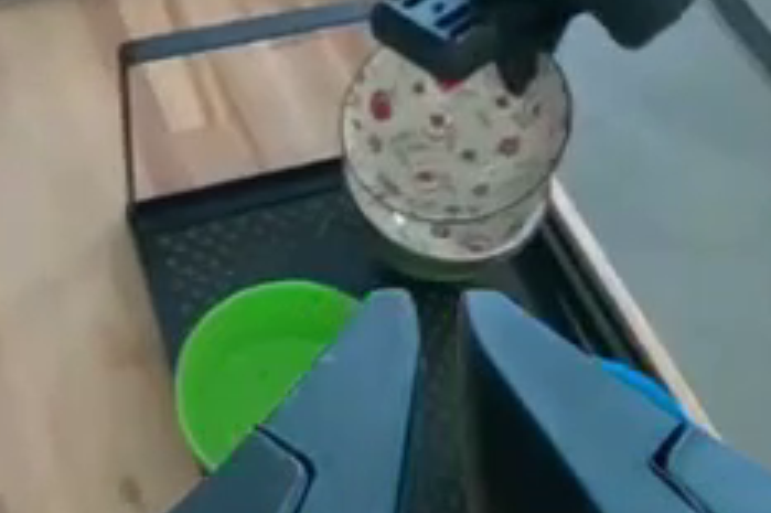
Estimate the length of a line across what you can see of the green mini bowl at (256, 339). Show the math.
Real size ≈ 10.0 cm
Edges: (182, 429), (306, 283)
Size in the image = √((306 - 182)² + (429 - 283)²) = 192 px
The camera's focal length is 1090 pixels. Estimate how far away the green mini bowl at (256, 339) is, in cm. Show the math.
Distance = focal length · real size / size in the image = 1090 · 10.0 / 192 = 56.8 cm
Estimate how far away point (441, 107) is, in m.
0.595
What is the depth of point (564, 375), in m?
0.084
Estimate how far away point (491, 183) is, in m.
0.580
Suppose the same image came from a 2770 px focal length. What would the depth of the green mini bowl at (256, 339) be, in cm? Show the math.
Distance = focal length · real size / size in the image = 2770 · 10.0 / 192 = 144.3 cm
